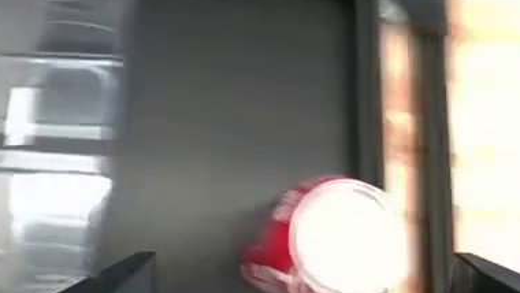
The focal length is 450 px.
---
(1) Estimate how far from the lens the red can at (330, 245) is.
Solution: 0.19 m
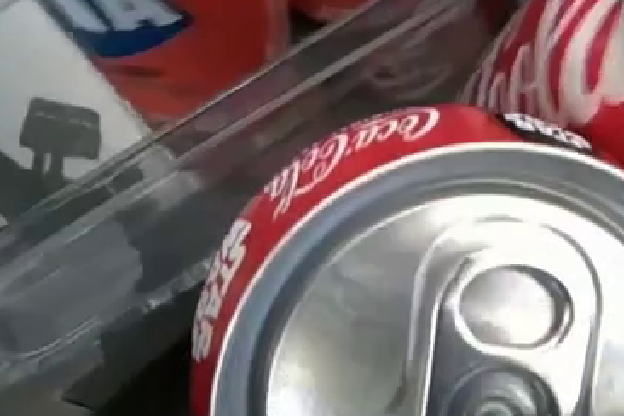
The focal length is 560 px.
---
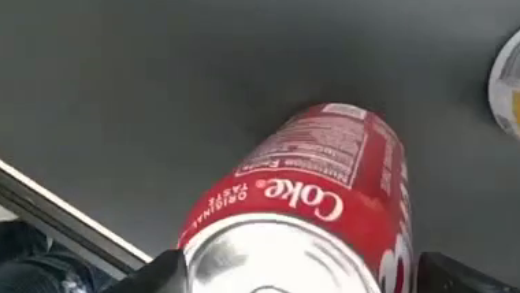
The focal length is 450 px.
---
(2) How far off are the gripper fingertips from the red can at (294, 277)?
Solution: 0.01 m
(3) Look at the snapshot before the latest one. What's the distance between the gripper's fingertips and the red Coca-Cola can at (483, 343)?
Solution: 0.05 m
